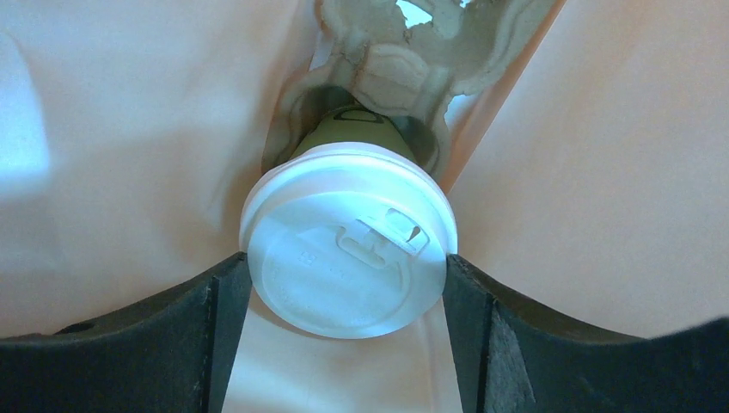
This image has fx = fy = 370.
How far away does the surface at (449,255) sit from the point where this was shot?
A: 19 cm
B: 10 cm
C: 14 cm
C: 14 cm
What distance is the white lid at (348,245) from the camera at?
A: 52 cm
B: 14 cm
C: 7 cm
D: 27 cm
B: 14 cm
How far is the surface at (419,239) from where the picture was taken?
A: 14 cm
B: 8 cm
A: 14 cm
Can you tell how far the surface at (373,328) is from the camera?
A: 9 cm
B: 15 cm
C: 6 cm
B: 15 cm
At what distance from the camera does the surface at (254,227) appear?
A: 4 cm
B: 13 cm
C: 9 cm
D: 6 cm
B: 13 cm
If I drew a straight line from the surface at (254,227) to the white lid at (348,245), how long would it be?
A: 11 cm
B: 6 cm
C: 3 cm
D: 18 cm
C: 3 cm
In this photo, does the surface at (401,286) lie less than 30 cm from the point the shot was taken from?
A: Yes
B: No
A: Yes
